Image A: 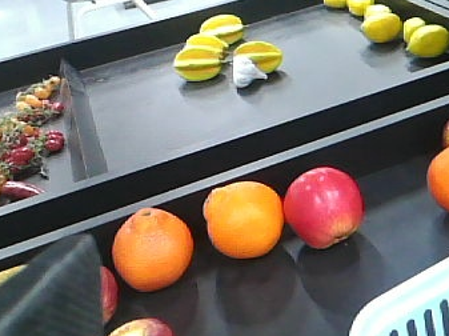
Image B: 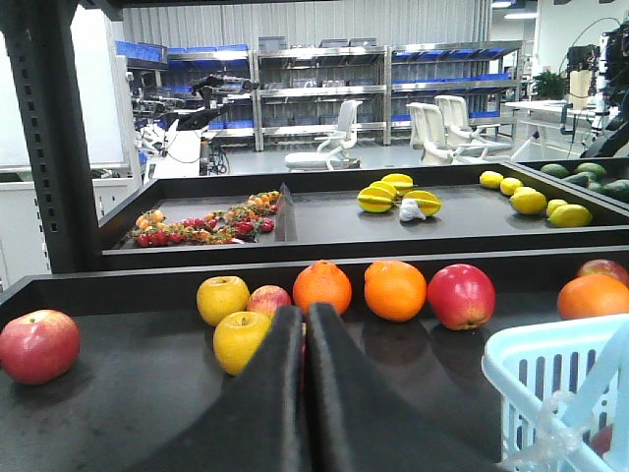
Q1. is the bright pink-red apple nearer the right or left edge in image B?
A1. Right

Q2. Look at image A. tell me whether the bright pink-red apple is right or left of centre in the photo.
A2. Right

